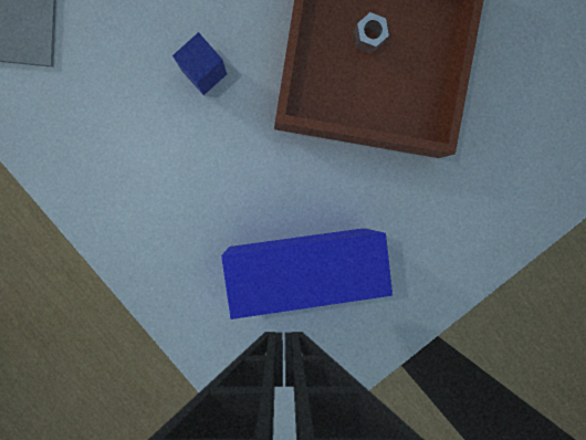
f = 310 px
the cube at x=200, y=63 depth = 24.9 cm.
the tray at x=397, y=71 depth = 29.1 cm.
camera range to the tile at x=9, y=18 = 25.7 cm.
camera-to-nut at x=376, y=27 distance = 28.1 cm.
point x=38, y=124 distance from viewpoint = 26.6 cm.
